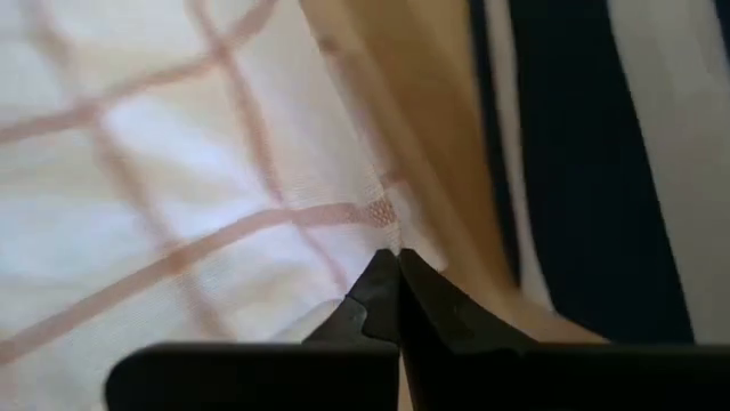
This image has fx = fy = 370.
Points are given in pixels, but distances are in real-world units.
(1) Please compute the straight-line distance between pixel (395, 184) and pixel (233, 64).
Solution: approximately 0.093 metres
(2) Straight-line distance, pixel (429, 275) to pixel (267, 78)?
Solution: approximately 0.127 metres
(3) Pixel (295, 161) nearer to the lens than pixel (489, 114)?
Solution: yes
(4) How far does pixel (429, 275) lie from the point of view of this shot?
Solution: approximately 0.084 metres
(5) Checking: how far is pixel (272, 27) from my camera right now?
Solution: approximately 0.171 metres
